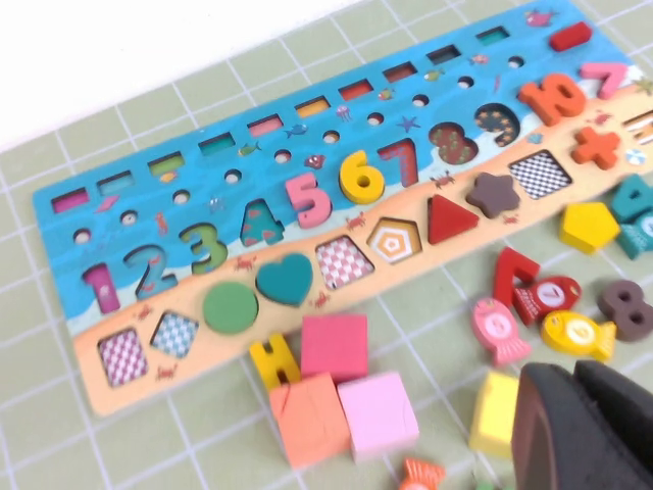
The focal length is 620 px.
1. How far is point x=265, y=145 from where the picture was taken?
45.0 centimetres
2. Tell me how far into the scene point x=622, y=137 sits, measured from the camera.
44.3 centimetres
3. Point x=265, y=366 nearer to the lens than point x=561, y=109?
yes
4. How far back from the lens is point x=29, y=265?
41.5 centimetres
